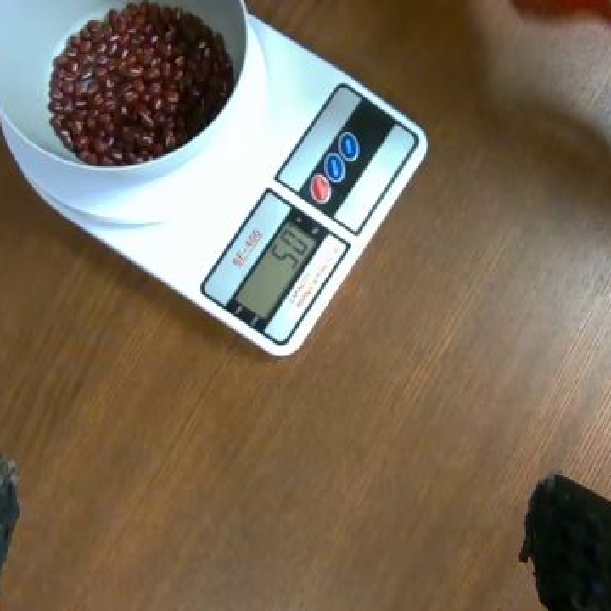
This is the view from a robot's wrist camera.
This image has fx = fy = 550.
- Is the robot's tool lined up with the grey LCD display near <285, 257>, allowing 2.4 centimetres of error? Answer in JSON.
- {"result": false}
